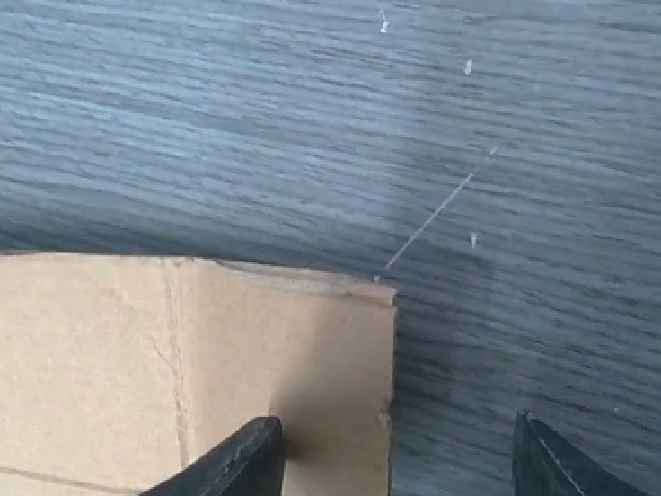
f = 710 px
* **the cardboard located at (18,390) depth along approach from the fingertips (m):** 0.03
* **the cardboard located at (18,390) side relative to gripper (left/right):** left
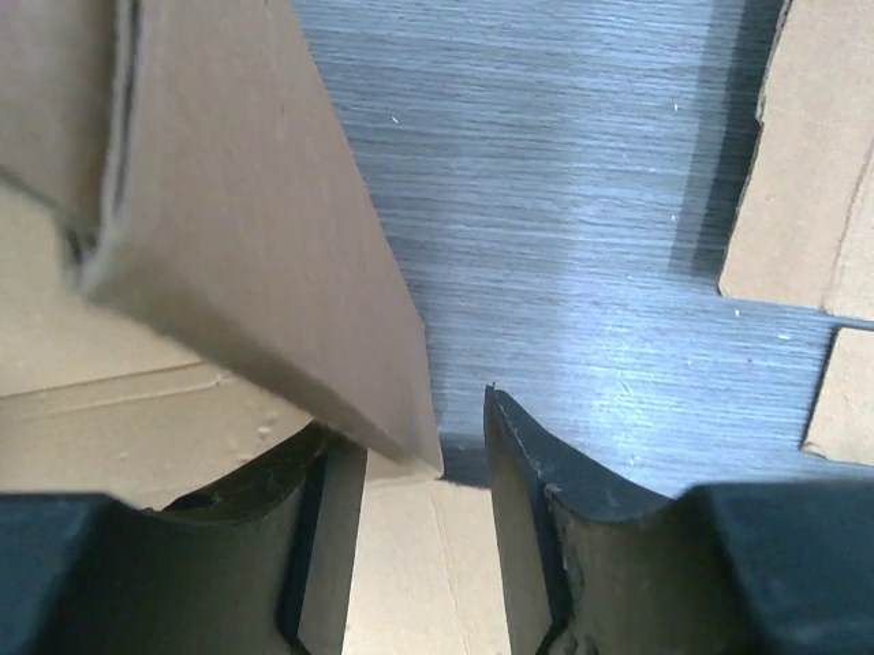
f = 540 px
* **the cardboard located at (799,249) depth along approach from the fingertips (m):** 0.07
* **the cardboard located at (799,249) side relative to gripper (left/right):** right
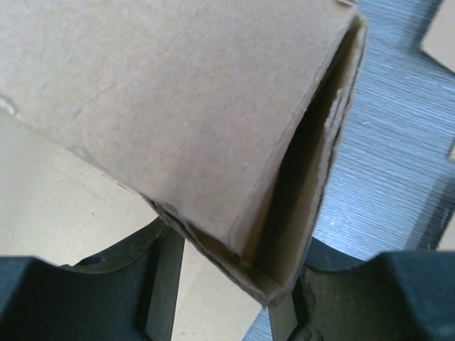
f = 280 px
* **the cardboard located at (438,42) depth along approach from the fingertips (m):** 0.12
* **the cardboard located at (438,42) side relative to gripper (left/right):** right
